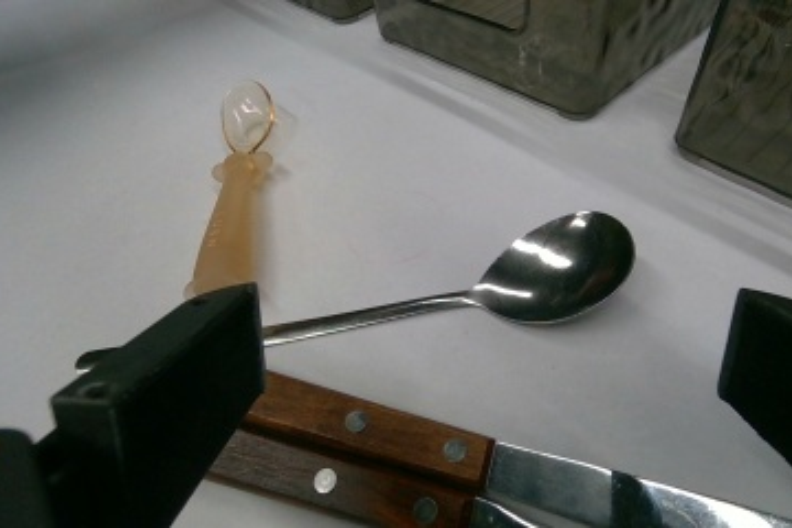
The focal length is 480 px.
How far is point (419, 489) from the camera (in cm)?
11.5
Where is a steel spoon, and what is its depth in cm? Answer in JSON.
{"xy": [564, 267], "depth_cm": 14.4}
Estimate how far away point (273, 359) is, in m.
0.15
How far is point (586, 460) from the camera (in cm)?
12.4
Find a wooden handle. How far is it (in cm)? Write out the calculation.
Location: (300, 412)
Edge pixels: (362, 456), (376, 405)
Size in the image = sqrt((376 - 362)**2 + (456 - 405)**2) = 53 px
True size ~ 1.3 cm
Depth = focal length * true size / size in the image = 480 * 1.3 / 53 = 11.8 cm
